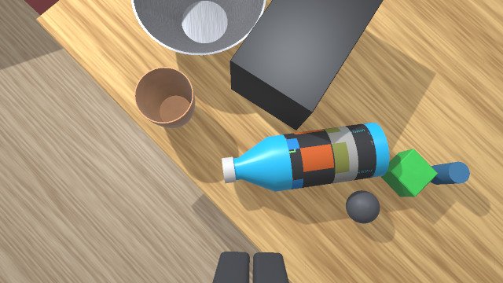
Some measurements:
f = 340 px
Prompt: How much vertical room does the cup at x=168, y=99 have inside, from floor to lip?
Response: Roughly 0.073 meters.

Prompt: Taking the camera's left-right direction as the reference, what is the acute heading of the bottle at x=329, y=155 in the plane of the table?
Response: Roughly 8°.

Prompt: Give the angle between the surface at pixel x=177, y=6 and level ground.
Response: Roughly 54°.

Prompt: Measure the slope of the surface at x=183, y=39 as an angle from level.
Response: Roughly 54°.

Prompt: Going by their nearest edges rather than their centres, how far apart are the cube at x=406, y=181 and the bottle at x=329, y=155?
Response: Roughly 0.009 meters.

